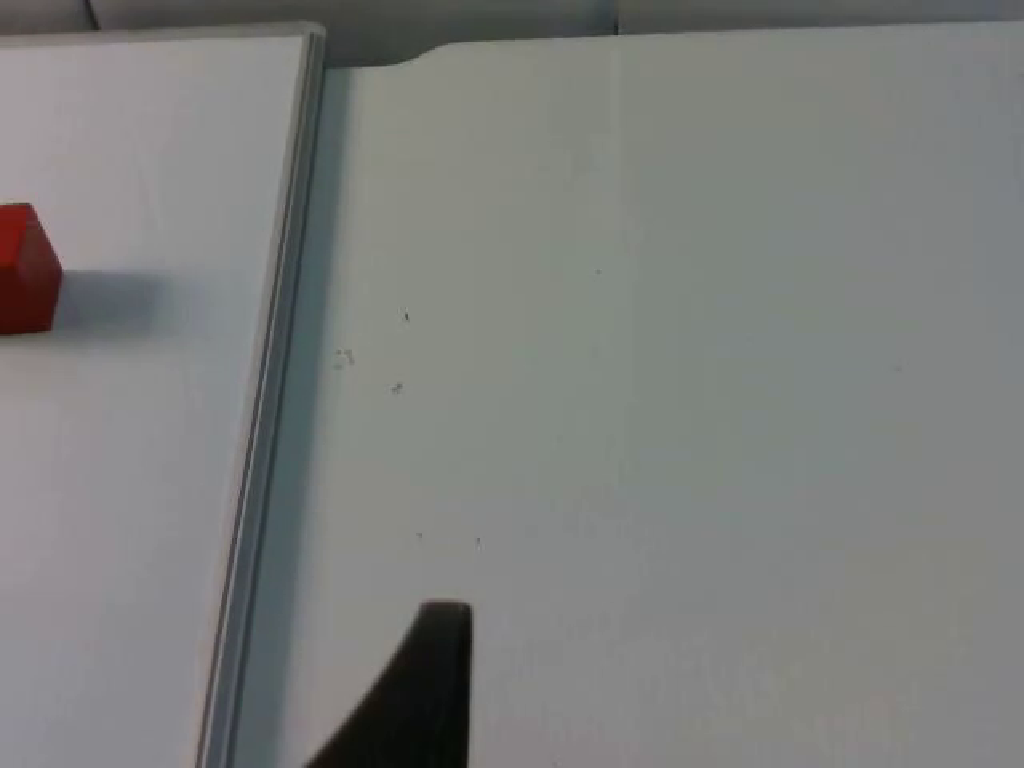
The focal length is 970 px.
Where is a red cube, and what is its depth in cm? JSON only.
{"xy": [29, 268], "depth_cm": 50.8}
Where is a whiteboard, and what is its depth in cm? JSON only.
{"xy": [151, 148], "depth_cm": 63.5}
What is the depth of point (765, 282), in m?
0.543
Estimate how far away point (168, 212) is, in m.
0.593
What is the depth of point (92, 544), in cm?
44.5
